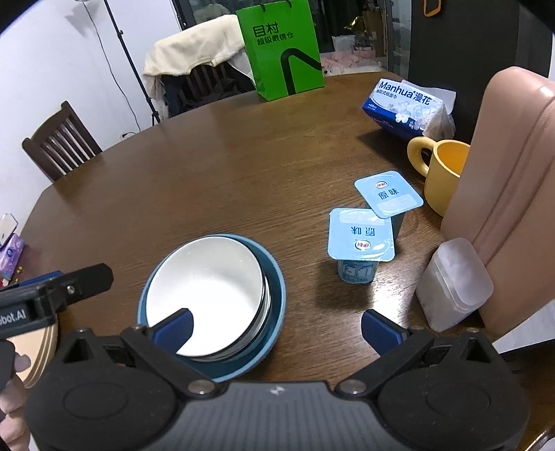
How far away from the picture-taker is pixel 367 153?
0.382 meters

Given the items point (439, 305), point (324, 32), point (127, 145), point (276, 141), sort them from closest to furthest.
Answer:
point (439, 305) < point (276, 141) < point (127, 145) < point (324, 32)

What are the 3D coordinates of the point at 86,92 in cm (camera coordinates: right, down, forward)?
(-113.1, -92.4, 97.3)

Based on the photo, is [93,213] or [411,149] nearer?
[411,149]

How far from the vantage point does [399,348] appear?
7.2 cm

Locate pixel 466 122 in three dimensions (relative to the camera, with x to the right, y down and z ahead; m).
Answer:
(0.282, -0.192, 0.274)

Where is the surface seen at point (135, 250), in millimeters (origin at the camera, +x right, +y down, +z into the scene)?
(-222, 1, 355)

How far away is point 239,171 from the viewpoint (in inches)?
16.13

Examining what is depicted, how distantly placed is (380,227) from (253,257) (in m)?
0.116

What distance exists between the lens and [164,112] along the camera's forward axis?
118.6 cm

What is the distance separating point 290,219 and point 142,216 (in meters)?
0.259

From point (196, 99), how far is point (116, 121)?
0.659m

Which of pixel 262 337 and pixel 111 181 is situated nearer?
pixel 262 337

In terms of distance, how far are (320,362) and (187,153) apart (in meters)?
0.466

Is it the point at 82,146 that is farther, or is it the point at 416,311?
the point at 82,146

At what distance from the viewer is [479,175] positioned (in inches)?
5.67

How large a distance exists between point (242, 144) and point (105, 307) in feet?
1.213

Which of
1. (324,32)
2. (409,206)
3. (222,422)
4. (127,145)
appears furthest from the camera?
(324,32)

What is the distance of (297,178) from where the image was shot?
0.374 m

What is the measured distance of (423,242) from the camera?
0.273 metres

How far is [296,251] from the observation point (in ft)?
0.983

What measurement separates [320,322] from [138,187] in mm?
433

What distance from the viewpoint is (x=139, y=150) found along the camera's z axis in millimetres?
564
